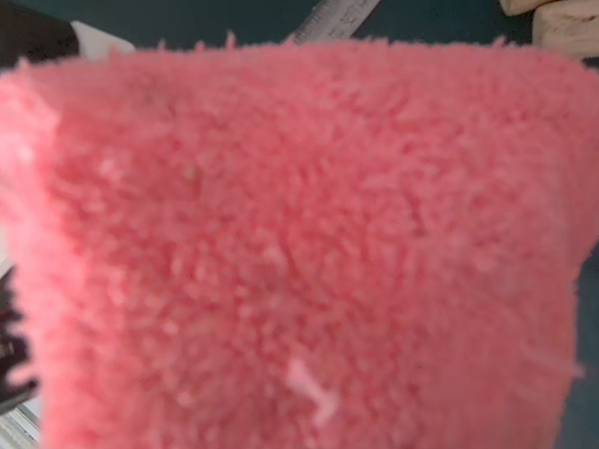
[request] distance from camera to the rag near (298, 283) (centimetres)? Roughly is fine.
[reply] 6 cm.
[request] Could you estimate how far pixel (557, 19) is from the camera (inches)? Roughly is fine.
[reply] 9 in.
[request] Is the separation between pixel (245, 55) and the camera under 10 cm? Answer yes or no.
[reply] Yes.
